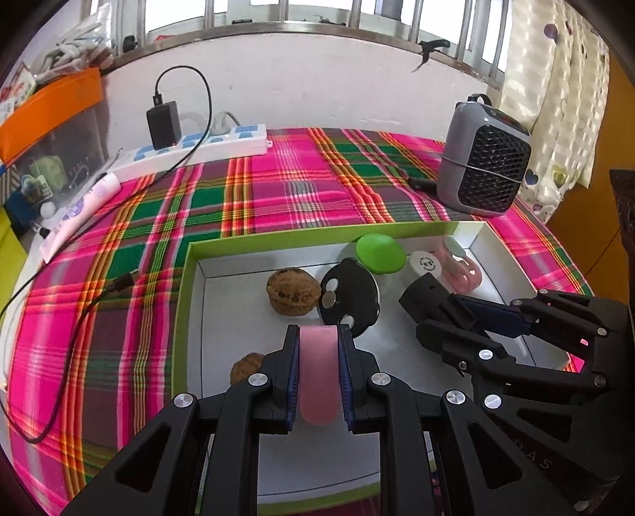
Input: Is a small rightward camera yaw a good way to centre the white round jar?
Output: yes
Input: With fake shallow focus locked on the nearest part of the scene, which of the pink dispenser or the power strip would look softer?
Output: the power strip
Input: Ranked by vertical place in the image, with rank 1 nearest the top edge, which of the power strip or the black-and-white disc has the lower-numbered rank?
Output: the power strip
Input: If the pink dispenser were knocked directly away from the black-and-white disc, would it slide toward the right or left edge of the picture?
Output: right
Input: Would it be accurate to say the pink dispenser is farther from the camera than the power strip?
Output: no
Input: Which of the pink dispenser or the power strip would come nearer the other if slid rightward in the camera's view?
Output: the power strip
